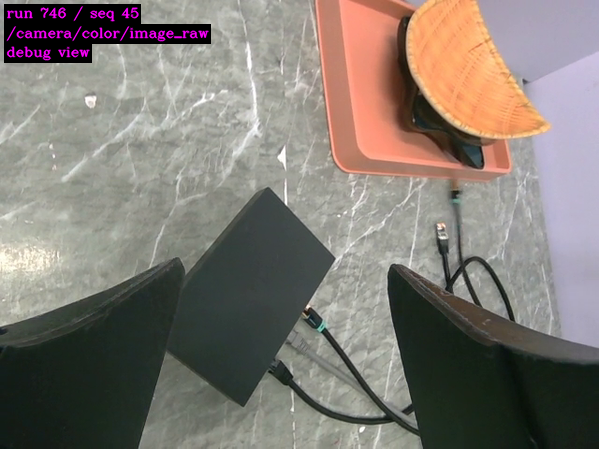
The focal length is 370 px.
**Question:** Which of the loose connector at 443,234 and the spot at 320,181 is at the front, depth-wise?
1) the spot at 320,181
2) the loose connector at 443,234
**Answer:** 1) the spot at 320,181

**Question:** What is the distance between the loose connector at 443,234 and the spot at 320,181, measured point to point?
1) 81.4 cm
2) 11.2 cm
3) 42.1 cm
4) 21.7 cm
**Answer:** 4) 21.7 cm

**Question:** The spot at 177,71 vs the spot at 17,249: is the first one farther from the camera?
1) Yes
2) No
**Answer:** 1) Yes

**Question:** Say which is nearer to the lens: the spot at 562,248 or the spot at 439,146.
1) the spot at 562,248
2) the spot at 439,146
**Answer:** 2) the spot at 439,146

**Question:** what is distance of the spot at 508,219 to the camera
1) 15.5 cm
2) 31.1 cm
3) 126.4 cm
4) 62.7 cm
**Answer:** 4) 62.7 cm

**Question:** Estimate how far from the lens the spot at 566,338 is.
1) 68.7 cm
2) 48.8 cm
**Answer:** 1) 68.7 cm

